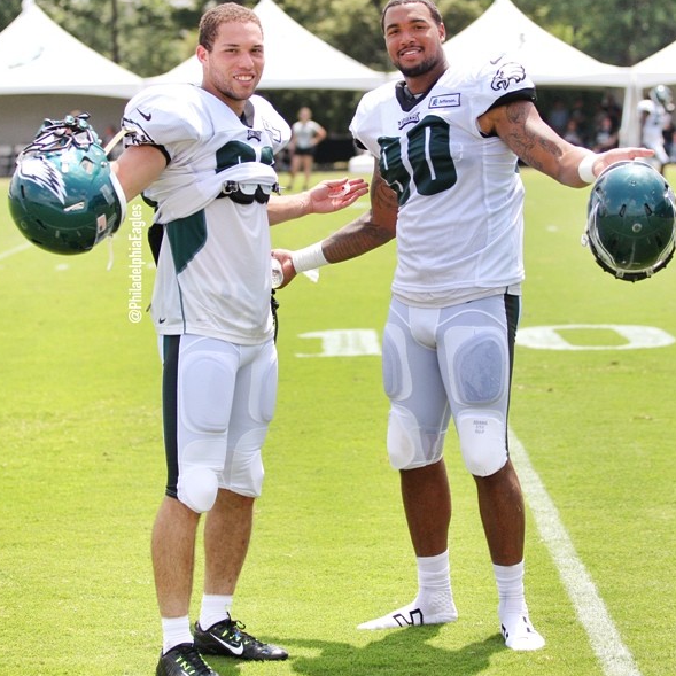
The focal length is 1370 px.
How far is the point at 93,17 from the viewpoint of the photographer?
58425 millimetres

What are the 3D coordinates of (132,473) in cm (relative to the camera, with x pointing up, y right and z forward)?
(-68, -104, 693)

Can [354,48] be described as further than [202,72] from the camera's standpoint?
Yes

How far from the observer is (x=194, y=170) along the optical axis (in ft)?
14.0

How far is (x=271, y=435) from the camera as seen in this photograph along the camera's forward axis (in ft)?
25.5

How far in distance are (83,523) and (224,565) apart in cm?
165

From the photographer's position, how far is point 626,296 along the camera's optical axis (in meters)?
13.3

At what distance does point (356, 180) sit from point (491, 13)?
2769cm

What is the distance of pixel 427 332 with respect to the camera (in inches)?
183

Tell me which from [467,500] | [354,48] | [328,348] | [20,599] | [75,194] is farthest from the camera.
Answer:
[354,48]

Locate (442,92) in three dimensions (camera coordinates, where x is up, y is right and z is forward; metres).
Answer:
(0.82, 0.35, 4.58)

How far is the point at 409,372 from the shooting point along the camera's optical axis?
15.5 ft

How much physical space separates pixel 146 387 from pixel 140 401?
47 cm

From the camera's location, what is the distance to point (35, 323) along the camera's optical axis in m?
12.5

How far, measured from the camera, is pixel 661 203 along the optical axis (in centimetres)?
402

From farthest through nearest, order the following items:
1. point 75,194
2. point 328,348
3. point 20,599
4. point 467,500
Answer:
point 328,348, point 467,500, point 20,599, point 75,194

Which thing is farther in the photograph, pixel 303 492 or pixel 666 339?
pixel 666 339

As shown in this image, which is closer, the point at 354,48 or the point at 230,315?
the point at 230,315

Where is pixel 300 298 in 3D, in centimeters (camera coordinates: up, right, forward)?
(39, -37, 1356)

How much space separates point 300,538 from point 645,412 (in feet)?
9.96

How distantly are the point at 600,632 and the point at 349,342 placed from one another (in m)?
6.49

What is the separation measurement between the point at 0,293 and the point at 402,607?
10656 millimetres

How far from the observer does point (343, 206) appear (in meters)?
5.14
